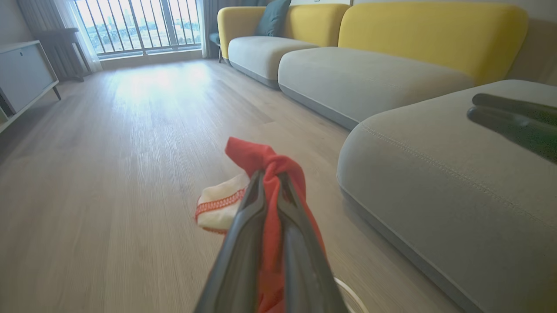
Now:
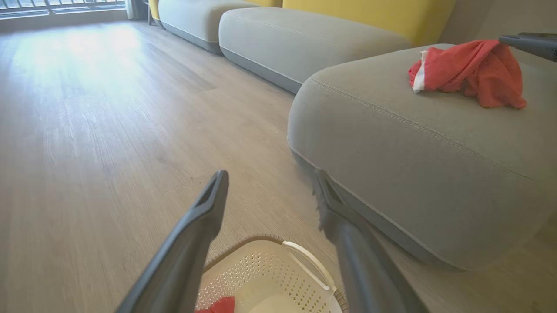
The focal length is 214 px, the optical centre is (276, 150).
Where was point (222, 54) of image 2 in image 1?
[279, 90]
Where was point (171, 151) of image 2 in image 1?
[233, 178]
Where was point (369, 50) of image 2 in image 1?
[424, 90]
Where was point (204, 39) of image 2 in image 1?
[265, 76]
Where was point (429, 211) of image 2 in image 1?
[480, 267]
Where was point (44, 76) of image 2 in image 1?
[139, 107]
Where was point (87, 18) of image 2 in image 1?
[171, 58]
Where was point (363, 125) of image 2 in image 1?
[411, 174]
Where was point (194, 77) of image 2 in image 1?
[254, 111]
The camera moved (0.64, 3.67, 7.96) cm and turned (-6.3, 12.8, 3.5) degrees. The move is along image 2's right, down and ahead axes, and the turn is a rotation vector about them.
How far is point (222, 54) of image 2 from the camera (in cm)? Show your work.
Match in image 1: (279, 90)
Lens distortion: small
Corrected for the turn = (279, 90) rotated by (6.3, -12.8, -3.5) degrees = (225, 63)
Shift in y = 63 - 54 = 9 px, too small to triangulate
Depth ≈ 175.8 cm
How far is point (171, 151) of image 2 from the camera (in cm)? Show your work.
Match in image 1: (233, 178)
Lens distortion: small
Corrected for the turn = (233, 178) rotated by (6.3, -12.8, -3.5) degrees = (182, 160)
Shift in x = 182 - 171 = 11 px
Pixels from centre = 182 - 276 = -94 px
Depth = (focal length · move right - pixels from centre · move ahead) / shift = (214 · 0.64 - (-94) · 7.96) / 11 = (136.96 - (-748.24)) / 11 = 885.2 / 11 = 80.5 cm
